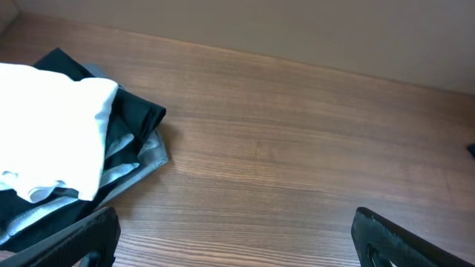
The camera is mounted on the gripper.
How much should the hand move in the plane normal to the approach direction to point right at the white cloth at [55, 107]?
Left 269 millimeters / down 48 millimeters
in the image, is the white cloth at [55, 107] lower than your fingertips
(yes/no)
No
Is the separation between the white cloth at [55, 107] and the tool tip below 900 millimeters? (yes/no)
Yes
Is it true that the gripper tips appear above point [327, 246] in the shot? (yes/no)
Yes
